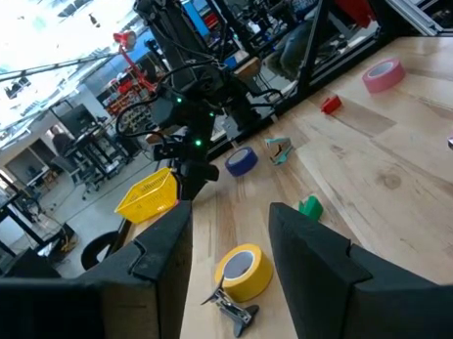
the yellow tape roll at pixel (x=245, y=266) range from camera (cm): 35.0
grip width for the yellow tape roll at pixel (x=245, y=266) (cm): 5.6
